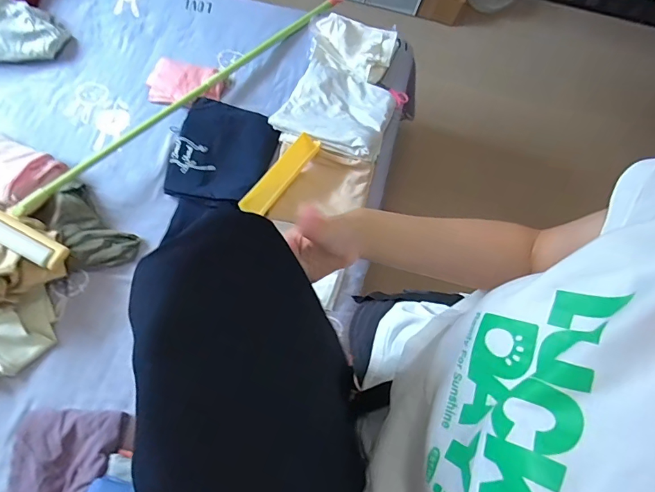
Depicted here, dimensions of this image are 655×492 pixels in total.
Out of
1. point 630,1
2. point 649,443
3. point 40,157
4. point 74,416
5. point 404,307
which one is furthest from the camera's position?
point 630,1

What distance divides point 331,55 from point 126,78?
0.57 metres

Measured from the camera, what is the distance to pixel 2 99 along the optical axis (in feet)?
3.35

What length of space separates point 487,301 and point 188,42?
1186 mm

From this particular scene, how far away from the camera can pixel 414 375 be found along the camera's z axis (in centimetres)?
40.6

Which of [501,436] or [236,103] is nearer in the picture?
[501,436]

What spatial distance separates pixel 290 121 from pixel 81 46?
63.9 centimetres

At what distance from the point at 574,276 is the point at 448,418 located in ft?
0.43

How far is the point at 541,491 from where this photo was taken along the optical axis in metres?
0.22

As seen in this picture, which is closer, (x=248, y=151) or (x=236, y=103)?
(x=248, y=151)

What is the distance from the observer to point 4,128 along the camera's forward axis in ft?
3.28

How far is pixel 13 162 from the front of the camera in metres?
0.95

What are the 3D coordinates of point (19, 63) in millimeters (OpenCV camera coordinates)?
(-817, -483, 1052)

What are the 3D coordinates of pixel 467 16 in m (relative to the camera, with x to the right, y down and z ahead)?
(0.601, -0.995, 1.863)

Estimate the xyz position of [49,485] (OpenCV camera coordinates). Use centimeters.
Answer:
(-52.3, 45.0, 75.0)

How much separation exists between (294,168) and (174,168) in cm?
29.3

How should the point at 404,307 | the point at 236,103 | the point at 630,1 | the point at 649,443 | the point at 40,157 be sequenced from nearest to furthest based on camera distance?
the point at 649,443 → the point at 404,307 → the point at 40,157 → the point at 236,103 → the point at 630,1

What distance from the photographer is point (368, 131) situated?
1.05 meters

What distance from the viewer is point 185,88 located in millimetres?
1114

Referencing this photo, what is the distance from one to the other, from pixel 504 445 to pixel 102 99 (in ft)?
3.91

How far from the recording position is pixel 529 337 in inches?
10.88

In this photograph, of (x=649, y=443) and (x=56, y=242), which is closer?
(x=649, y=443)

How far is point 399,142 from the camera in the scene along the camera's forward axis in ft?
6.00
